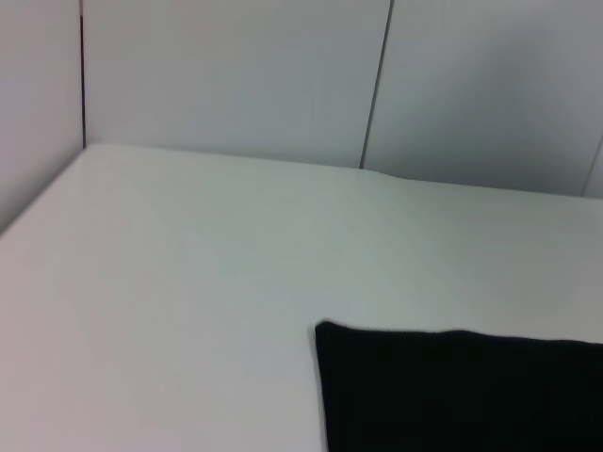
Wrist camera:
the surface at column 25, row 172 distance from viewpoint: 62 centimetres
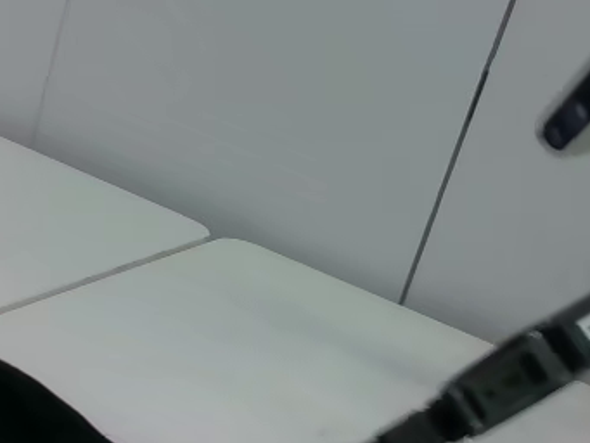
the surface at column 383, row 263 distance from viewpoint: 92 centimetres
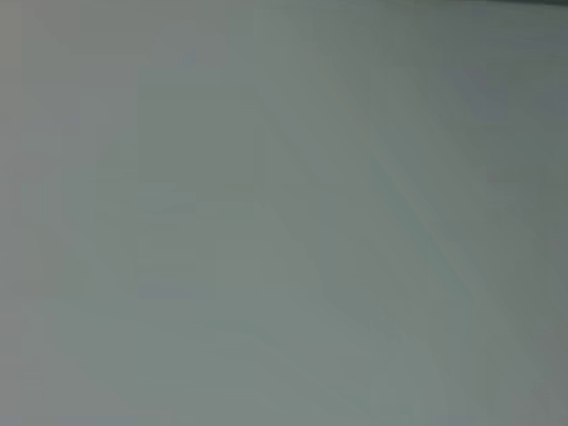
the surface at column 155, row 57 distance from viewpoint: 64 centimetres
